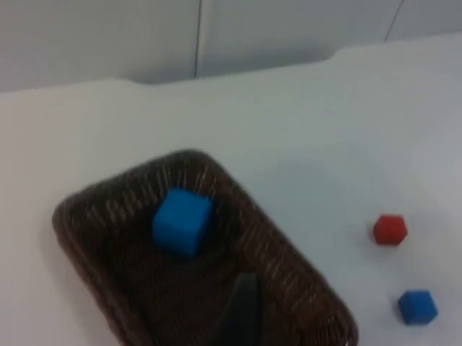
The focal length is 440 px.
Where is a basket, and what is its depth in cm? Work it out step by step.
Pixel: (289, 252)
Edge pixels: (113, 331), (279, 230)
Apparent size = √((279 − 113)² + (331 − 230)²) = 194 px
Real size ≈ 19.1 cm
Distance = focal length × real size / apparent size = 440 × 19.1 / 194 = 43.3 cm
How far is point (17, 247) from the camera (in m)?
0.49
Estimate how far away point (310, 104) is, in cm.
73.2
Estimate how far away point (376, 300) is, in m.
0.51
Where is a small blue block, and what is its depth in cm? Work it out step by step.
Pixel: (417, 306)
Edge pixels: (417, 290), (417, 325)
Apparent size = 325 − 290 = 35 px
Real size ≈ 3.8 cm
Distance = focal length × real size / apparent size = 440 × 3.8 / 35 = 47.8 cm
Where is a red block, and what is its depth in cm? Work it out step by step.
Pixel: (390, 229)
Edge pixels: (389, 215), (389, 245)
Apparent size = 245 − 215 = 30 px
Real size ≈ 3.8 cm
Distance = focal length × real size / apparent size = 440 × 3.8 / 30 = 55.7 cm
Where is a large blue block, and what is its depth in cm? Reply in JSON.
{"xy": [181, 221], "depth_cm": 46.6}
